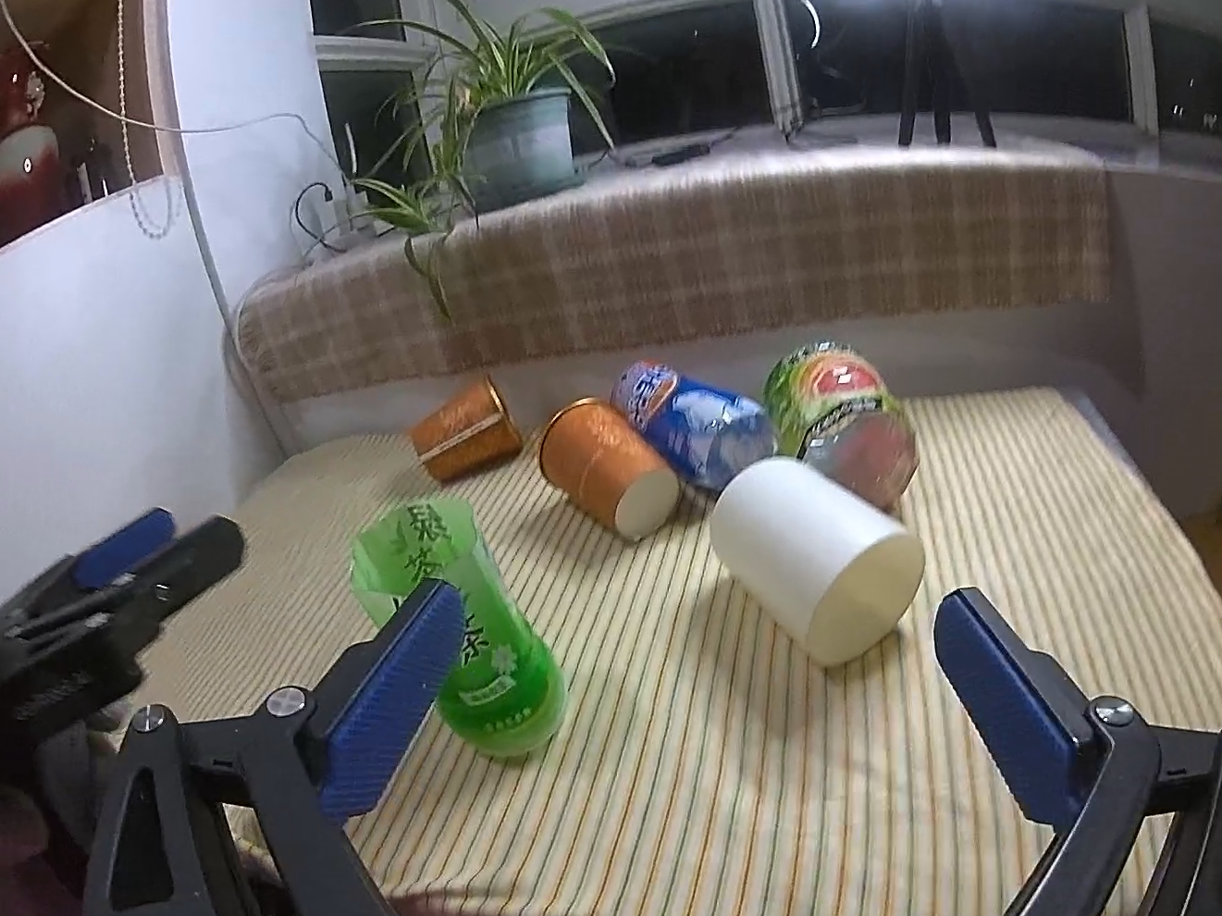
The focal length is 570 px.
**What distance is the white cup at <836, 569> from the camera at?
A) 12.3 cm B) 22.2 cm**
B

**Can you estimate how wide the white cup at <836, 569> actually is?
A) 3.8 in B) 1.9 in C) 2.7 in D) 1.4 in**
C

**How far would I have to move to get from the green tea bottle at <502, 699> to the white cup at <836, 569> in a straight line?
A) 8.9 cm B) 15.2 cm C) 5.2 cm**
B

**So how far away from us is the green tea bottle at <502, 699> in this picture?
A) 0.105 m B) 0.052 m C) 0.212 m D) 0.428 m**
C

